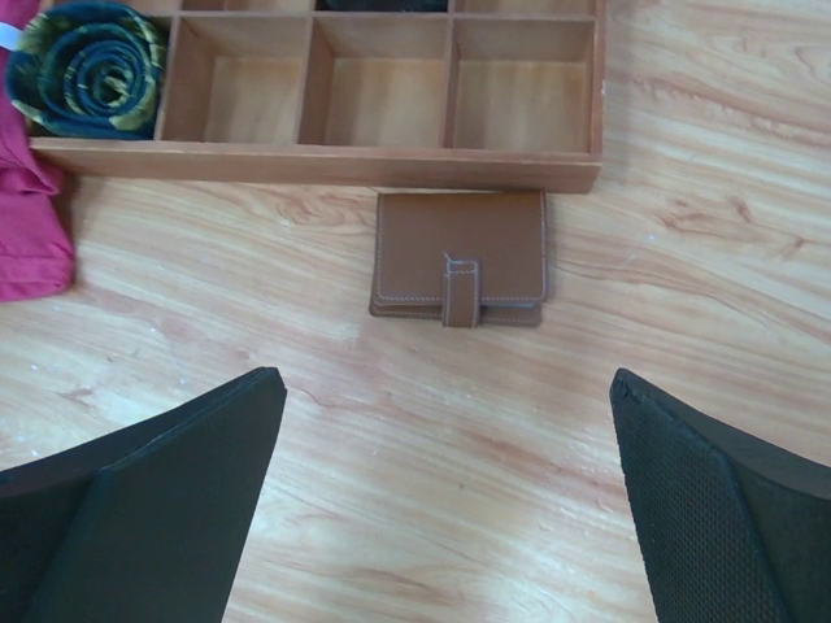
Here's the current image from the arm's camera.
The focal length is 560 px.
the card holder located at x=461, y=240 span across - 10.1 cm.
